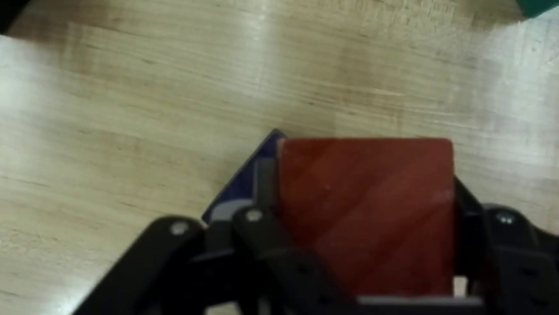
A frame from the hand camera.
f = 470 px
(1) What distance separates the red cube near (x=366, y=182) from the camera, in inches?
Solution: Approximately 5.2 in.
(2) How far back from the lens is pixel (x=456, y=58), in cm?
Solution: Depth: 24.6 cm.
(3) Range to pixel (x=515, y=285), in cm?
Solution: Approximately 9.3 cm.
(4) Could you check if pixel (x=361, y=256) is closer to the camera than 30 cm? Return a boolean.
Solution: True
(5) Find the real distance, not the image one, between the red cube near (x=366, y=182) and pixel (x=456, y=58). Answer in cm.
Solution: Just about 14.6 cm.
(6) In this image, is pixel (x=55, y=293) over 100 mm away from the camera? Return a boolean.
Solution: True
